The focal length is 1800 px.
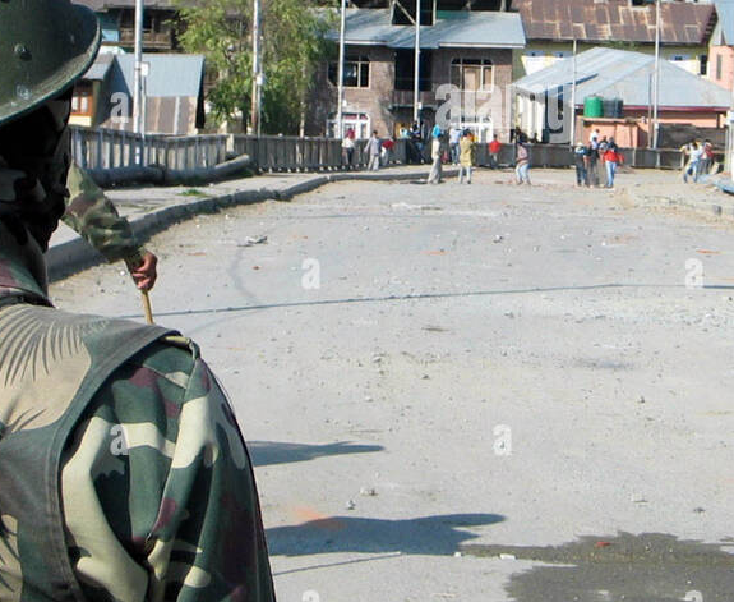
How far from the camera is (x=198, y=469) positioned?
6.45 ft

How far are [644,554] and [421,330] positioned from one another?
7160mm

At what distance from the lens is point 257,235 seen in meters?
25.3

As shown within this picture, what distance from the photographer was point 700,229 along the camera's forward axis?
2916 centimetres

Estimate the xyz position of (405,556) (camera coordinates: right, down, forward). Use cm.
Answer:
(16, 102, 733)

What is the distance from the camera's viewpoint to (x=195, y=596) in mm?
1978

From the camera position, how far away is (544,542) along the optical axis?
7599mm

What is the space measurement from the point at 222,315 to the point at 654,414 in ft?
17.6

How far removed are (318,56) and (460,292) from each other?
55.9m

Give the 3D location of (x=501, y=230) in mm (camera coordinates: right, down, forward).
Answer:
(2023, -1057, 27123)

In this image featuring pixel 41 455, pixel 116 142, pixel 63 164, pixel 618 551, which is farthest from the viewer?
pixel 116 142

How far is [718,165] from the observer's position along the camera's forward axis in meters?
63.4

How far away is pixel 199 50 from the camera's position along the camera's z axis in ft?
230

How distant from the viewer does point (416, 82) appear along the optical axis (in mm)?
78139

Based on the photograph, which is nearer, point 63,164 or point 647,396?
point 63,164

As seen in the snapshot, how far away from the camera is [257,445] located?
9.43 meters

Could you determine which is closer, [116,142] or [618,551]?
[618,551]

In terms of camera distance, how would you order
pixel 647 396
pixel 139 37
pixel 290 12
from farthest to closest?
pixel 290 12, pixel 139 37, pixel 647 396

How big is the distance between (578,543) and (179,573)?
18.9 ft

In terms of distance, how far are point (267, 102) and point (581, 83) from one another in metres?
11.9

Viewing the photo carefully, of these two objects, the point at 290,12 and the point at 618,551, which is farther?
the point at 290,12

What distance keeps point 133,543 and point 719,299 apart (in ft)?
50.8

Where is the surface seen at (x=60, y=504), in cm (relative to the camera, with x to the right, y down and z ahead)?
(-32, 21, 196)
